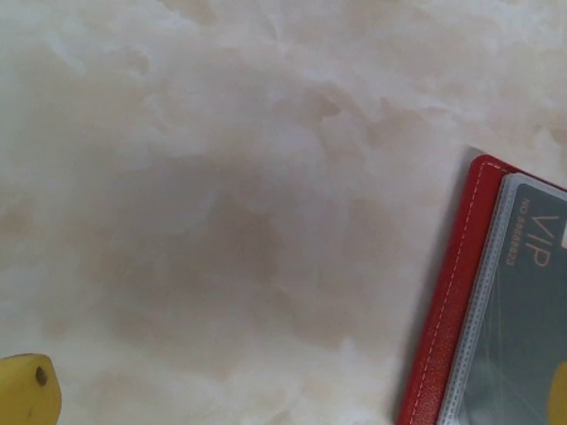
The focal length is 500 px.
### Tell me the distance from the viewpoint to point x=147, y=113. In metres, please. Answer in JSON.
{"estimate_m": 0.171}

### Looking at this photo, what's the depth of the card at x=553, y=312? In metres, please. Answer in JSON.
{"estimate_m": 0.168}

### the depth at point x=431, y=248? In metres, please. Answer in JSON.
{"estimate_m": 0.177}

### From the camera, how far is point x=477, y=362? In metres, please. Answer in JSON.
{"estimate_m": 0.162}

